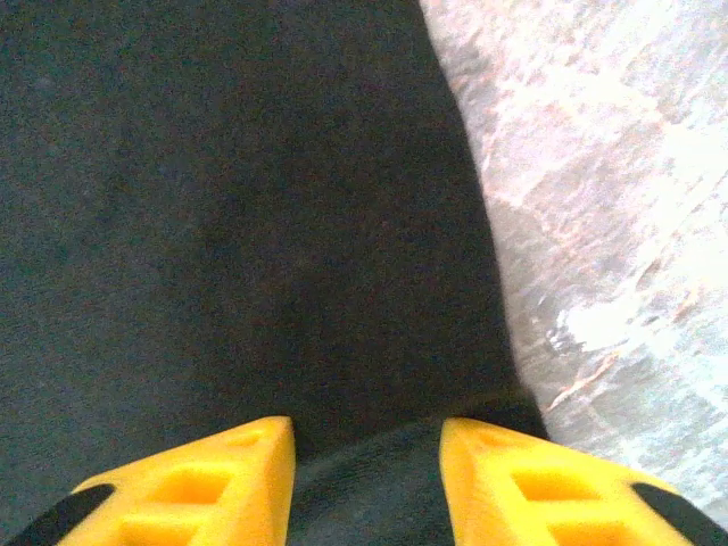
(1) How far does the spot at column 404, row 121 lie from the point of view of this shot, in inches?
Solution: 2.9
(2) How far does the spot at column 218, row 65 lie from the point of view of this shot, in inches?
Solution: 2.9
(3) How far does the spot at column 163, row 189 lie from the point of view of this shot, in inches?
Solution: 3.1
